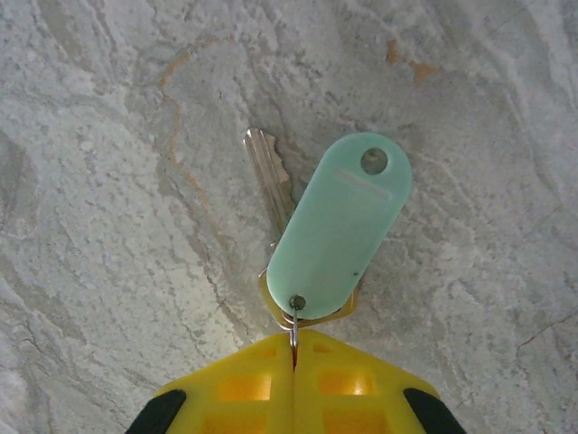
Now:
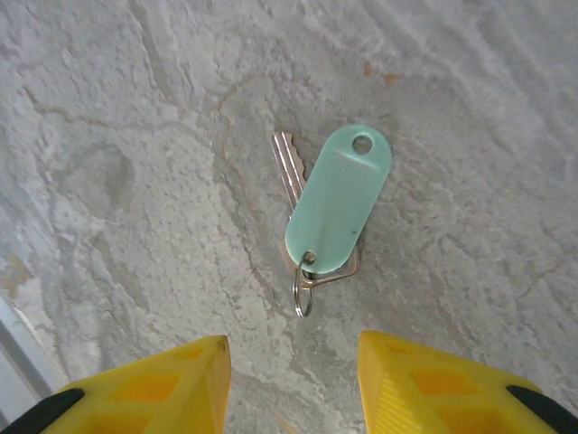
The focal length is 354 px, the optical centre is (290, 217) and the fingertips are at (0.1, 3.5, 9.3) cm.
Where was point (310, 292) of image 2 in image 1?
[293, 332]
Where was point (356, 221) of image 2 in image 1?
[358, 260]
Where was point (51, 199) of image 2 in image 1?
out of view
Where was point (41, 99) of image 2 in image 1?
out of view
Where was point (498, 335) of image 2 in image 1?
[492, 377]
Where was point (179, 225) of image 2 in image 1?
[114, 245]
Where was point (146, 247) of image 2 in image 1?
[70, 269]
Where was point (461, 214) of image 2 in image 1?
[480, 258]
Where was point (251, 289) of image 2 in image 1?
[218, 324]
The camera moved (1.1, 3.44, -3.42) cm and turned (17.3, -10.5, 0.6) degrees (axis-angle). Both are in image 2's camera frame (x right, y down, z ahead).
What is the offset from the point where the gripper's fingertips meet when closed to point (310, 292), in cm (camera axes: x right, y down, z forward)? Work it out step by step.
Match in image 1: (293, 332)
Lens distortion: small
With the camera's turn undone = (293, 332) rotated by (-17.3, 10.5, -0.6) degrees = (367, 472)
Parallax in y = 472 − 292 = 180 px
Pixels from centre = 472 − 217 = 255 px
Depth = (focal length × move down − pixels from centre × move ahead) ÷ parallax = (354 × 3.44 − 255 × (-3.42)) ÷ 180 = (1217.76 − (-872.1)) ÷ 180 = 2089.86 ÷ 180 = 11.6 cm
Right of the camera = (x − centre x) × depth ÷ focal length = (310 − 290) × 11.6 ÷ 354 = 0.7 cm
Down from the camera = (y − centre y) × depth ÷ focal length = (292 − 217) × 11.6 ÷ 354 = 2.5 cm
Offset = (right, down, depth) − fingertips = (0.7, 2.5, 11.6) − (0.1, 3.5, 9.3) = (0.6, -1.0, 2.3) cm
Is that point where the fingertips would close? no
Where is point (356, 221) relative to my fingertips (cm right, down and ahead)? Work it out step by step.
Match in image 1: (358, 260)
Lens distortion: small
With the camera's turn undone = (358, 260) rotated by (-17.3, 10.5, -0.6) degrees = (440, 382)
Parallax in y = 382 − 221 = 161 px
Pixels from centre = 382 − 217 = 165 px
Depth = (focal length × move down − pixels from centre × move ahead) ÷ parallax = (354 × 3.44 − 165 × (-3.42)) ÷ 161 = (1217.76 − (-564.3)) ÷ 161 = 1782.06 ÷ 161 = 11.1 cm
Right of the camera = (x − centre x) × depth ÷ focal length = (356 − 290) × 11.1 ÷ 354 = 2.1 cm
Down from the camera = (y − centre y) × depth ÷ focal length = (221 − 217) × 11.1 ÷ 354 = 0.1 cm
Offset = (right, down, depth) − fingertips = (2.1, 0.1, 11.1) − (0.1, 3.5, 9.3) = (2.0, -3.4, 1.8) cm
Is that point where the fingertips would close? no
